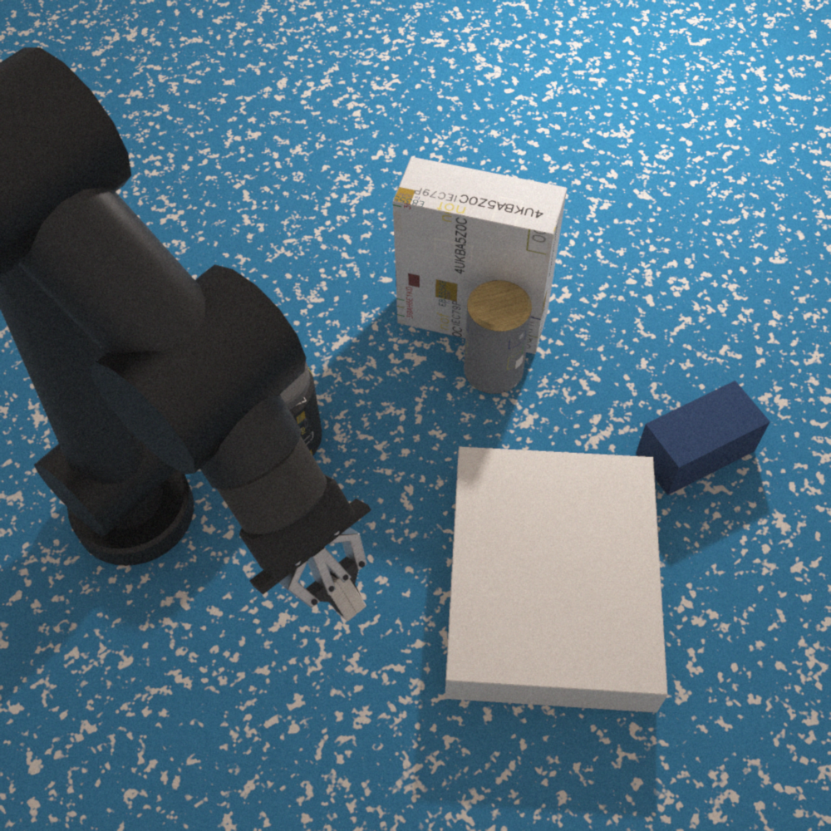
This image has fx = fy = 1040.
Query: From this vantage point, how far off is the box at column 471, row 243?
Result: 1050 millimeters
Query: How far is the spot at pixel column 188, row 504 from where the picture was taken?
Result: 1045 millimeters
Query: Please tell me the depth of the spot at pixel column 197, row 571 as seen from the camera.
Result: 1036 millimeters
Query: What's the length of the vector from the box at column 471, row 243 to the block at column 702, row 436?
Result: 303 millimeters
